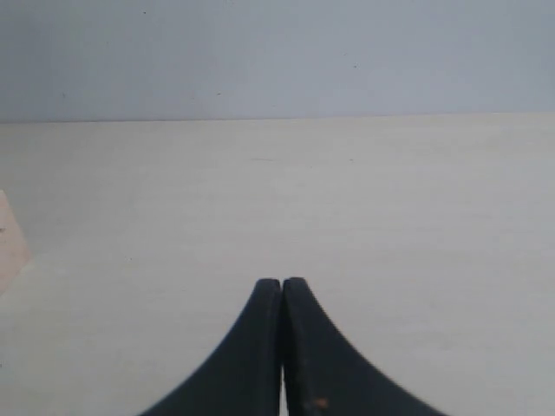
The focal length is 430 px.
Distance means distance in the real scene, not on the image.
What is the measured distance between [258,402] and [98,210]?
46.9cm

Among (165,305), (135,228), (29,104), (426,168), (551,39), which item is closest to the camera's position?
(165,305)

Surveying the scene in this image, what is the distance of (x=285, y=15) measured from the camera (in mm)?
602

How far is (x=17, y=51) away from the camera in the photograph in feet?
2.08

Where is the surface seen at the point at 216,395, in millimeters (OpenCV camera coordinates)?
(-9, 31, 66)

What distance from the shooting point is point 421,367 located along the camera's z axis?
30.6 cm

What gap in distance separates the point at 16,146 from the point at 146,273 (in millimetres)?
377

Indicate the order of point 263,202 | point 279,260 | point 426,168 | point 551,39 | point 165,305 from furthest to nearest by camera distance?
1. point 551,39
2. point 426,168
3. point 263,202
4. point 279,260
5. point 165,305

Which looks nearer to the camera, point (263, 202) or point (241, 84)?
point (263, 202)

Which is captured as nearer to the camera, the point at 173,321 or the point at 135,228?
the point at 173,321

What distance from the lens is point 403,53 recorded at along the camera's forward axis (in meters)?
0.63

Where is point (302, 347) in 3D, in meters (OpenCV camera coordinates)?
(0.005, 0.030, 0.081)

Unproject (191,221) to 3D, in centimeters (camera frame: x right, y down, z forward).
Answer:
(-9.2, 3.2, 46.3)

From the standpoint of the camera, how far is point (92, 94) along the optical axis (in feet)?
2.20

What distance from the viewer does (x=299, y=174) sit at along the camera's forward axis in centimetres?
54.1

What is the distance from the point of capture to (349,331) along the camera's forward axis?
1.096 feet

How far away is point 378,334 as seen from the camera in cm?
33.1

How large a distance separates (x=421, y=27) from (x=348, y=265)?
39.6 cm

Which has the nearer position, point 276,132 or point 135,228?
point 135,228

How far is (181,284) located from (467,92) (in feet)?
1.73

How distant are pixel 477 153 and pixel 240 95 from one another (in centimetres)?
35.2

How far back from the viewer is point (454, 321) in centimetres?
33.9

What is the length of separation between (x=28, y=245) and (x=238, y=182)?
234 mm
